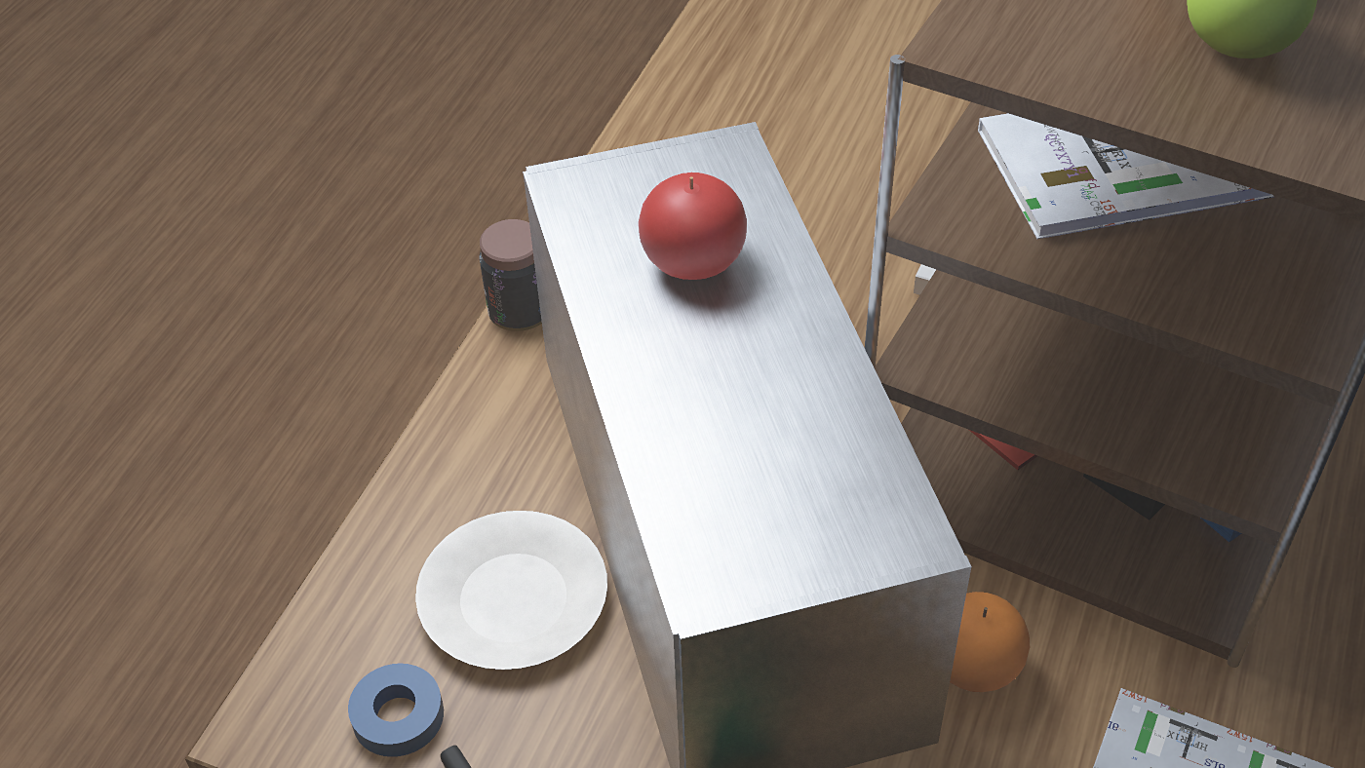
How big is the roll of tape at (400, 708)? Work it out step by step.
Actual size: about 6.8 cm
Opposite edges: (352, 724), (440, 695)
Apparent size = sqrt((440 - 352)^2 + (724 - 695)^2) = 93 px
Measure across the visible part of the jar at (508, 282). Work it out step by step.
Actual size: about 10.2 cm
Opposite edges: (501, 221), (515, 330)
Apparent size = sqrt((515 - 501)^2 + (330 - 221)^2) = 110 px
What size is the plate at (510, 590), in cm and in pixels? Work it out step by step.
Actual size: about 15.1 cm
Opposite edges: (416, 590), (605, 590)
Apparent size = 605 - 416 = 189 px
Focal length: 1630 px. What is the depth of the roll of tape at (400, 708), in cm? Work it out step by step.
Distance from the camera = focal length * actual size / apparent size = 1630 * 6.8 / 93 = 119.2 cm
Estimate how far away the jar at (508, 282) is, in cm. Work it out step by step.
Distance from the camera = focal length * actual size / apparent size = 1630 * 10.2 / 110 = 151.1 cm
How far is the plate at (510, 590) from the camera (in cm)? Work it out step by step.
Distance from the camera = focal length * actual size / apparent size = 1630 * 15.1 / 189 = 130.2 cm
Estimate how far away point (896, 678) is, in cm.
113.0
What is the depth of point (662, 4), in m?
2.885
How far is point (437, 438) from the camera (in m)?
1.429
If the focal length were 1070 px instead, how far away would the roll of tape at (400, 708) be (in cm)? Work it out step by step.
Distance from the camera = focal length * actual size / apparent size = 1070 * 6.8 / 93 = 78.2 cm
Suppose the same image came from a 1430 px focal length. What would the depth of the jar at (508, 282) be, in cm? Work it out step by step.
Distance from the camera = focal length * actual size / apparent size = 1430 * 10.2 / 110 = 132.6 cm
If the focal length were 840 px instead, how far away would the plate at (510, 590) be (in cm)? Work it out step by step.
Distance from the camera = focal length * actual size / apparent size = 840 * 15.1 / 189 = 67.1 cm
